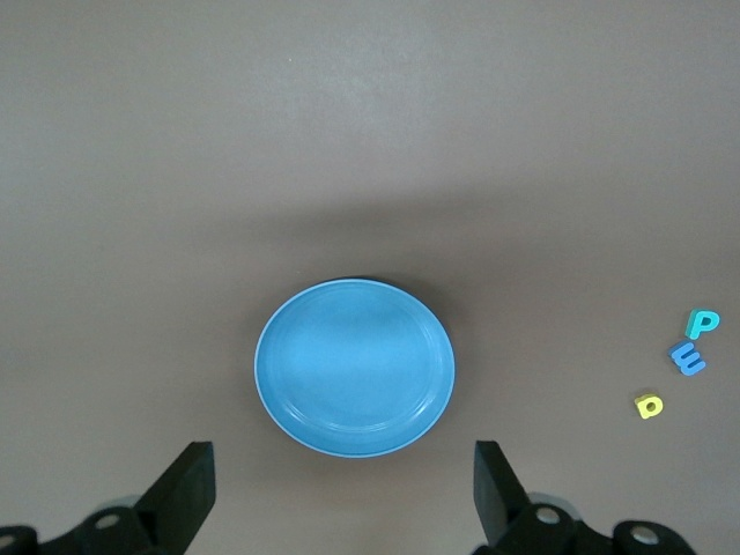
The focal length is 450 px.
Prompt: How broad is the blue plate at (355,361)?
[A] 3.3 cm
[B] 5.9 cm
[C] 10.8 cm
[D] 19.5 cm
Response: D

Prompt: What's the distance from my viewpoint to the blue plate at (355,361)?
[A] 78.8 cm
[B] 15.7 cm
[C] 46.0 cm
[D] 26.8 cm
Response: C

